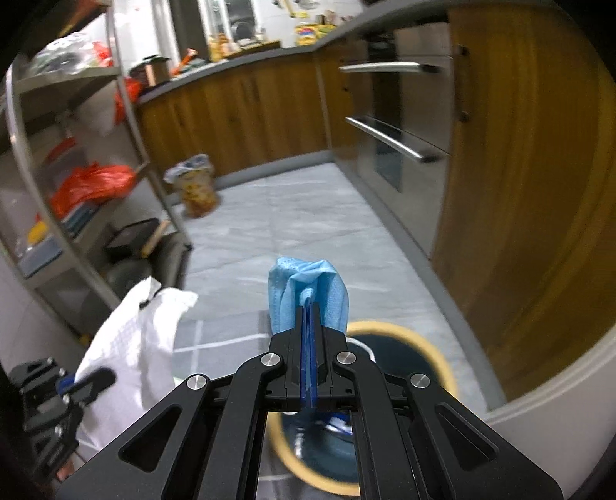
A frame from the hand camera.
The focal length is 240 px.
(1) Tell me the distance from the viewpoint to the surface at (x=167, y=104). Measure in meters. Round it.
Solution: 1.00 meters
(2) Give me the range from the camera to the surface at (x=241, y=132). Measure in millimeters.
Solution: 1238 millimeters
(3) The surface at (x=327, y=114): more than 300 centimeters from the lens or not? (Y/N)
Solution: N
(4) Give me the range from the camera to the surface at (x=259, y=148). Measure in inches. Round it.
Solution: 52 inches
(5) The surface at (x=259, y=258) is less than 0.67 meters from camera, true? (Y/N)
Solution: N
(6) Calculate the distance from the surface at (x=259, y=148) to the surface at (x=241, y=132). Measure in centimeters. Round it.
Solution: 15 centimeters
